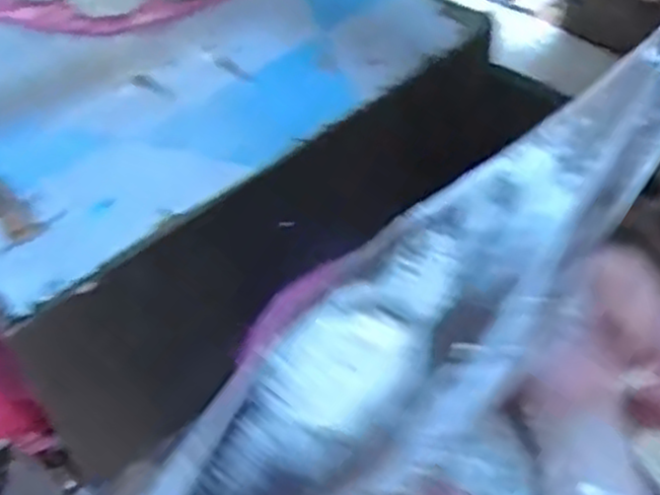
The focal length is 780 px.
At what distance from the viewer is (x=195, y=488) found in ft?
0.652

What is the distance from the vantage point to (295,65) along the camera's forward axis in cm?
74.2

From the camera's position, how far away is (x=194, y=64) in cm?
71.3

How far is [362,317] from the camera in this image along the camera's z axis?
19.2 centimetres

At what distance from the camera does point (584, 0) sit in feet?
3.116

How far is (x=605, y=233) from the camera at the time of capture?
0.174 m

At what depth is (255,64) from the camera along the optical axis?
2.378 ft
